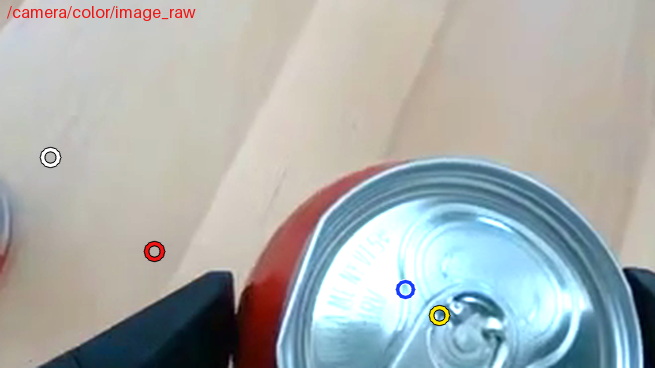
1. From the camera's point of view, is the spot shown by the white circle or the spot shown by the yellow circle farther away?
spot shown by the white circle
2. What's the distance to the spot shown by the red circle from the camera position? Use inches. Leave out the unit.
8.3
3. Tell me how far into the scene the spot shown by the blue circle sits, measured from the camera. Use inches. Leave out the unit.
3.8
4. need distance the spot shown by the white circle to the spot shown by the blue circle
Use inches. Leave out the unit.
6.3
